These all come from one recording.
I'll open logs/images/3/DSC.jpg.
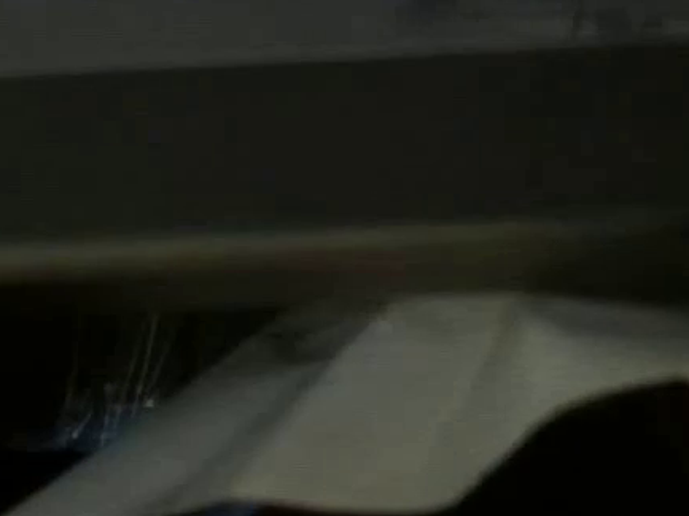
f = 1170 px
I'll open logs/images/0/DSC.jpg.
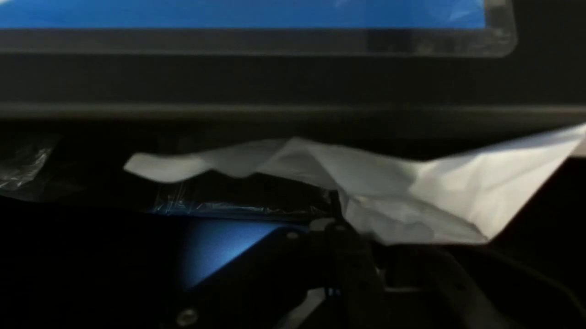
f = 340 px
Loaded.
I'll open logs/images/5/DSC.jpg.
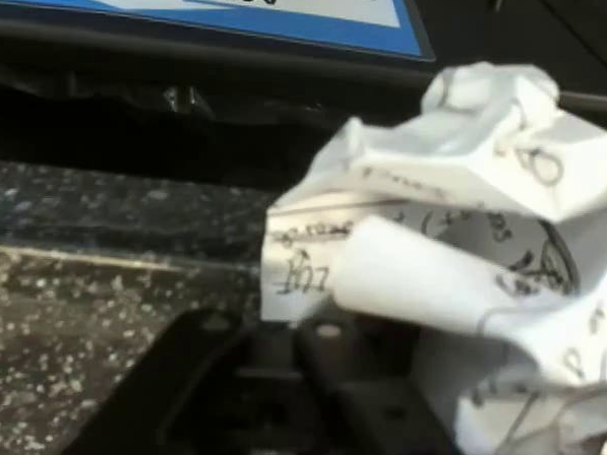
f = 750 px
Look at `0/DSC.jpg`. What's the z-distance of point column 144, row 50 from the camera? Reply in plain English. 0.089 m from the camera.
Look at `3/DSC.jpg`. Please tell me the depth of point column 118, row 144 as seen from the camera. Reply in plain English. About 0.090 m.
